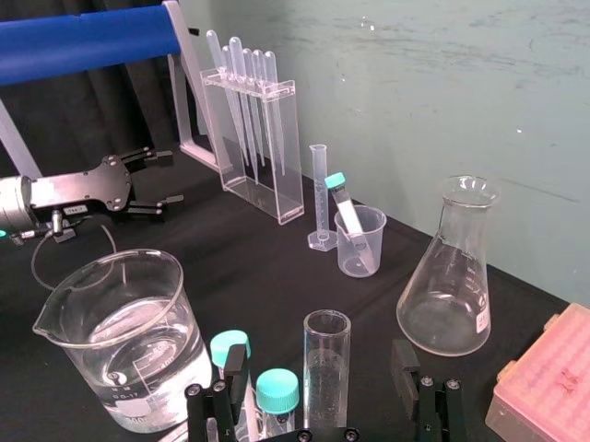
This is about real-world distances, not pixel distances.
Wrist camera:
Input: Between the spot at pixel (560,366) and the spot at pixel (487,126), what's the distance? Roughly is fine.
Output: 0.47 metres
Input: Depth estimate for the spot at pixel (169,356), please. Roughly is fine.
Output: 0.26 metres
Input: does the spot at pixel (487,126) sit further than 1.2 metres away from the lens
True or false?
Output: false
Input: Report the depth value at the spot at pixel (560,366). Roughly is fine.
Output: 0.25 metres
Input: Which one is more in the foreground, the spot at pixel (61,325) or the spot at pixel (198,125)?
Output: the spot at pixel (61,325)
Input: Depth estimate for the spot at pixel (75,331), please. Roughly is fine.
Output: 0.25 metres
